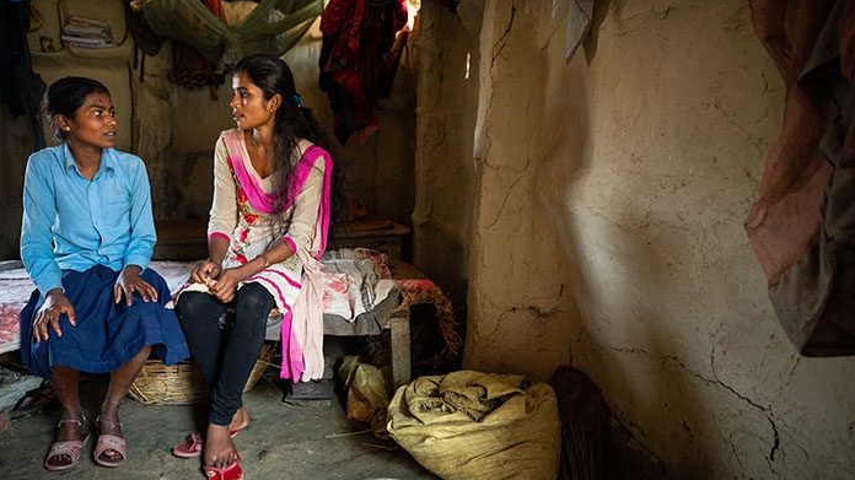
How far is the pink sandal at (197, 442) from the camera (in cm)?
234.6
